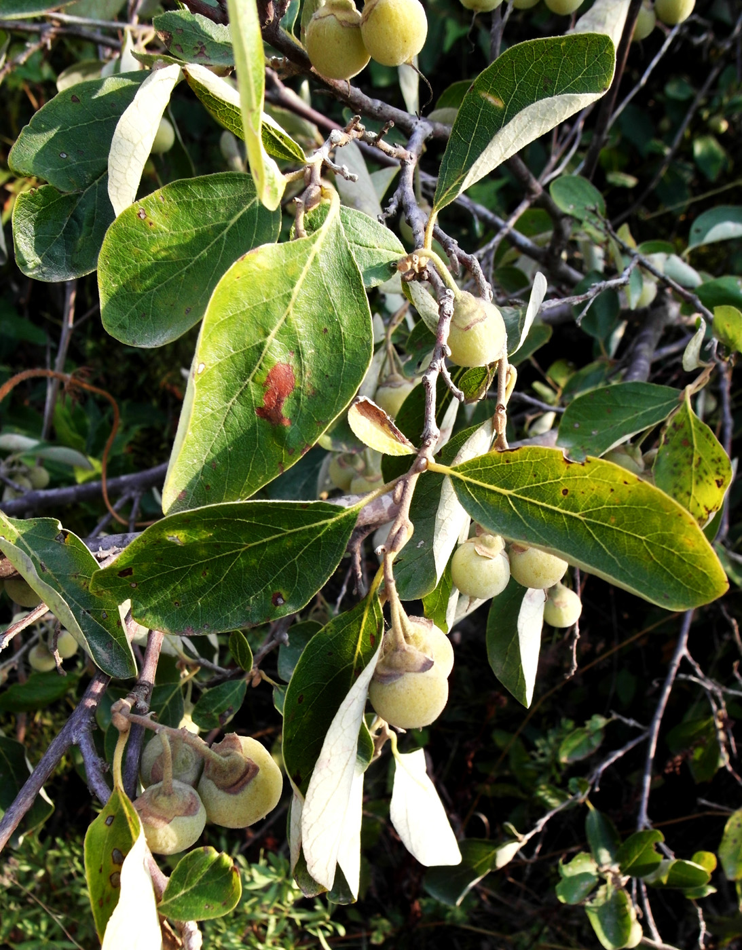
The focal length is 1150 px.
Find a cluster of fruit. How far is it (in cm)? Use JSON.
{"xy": [202, 786], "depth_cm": 20.3}
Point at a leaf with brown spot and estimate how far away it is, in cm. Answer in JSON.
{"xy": [692, 463], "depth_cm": 24.3}
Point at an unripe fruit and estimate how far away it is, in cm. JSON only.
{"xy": [239, 783], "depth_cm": 20.0}
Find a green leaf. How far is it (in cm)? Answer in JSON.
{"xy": [271, 366], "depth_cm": 17.7}
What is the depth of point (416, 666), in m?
0.17
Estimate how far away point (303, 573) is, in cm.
18.1
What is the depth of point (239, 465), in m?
0.18
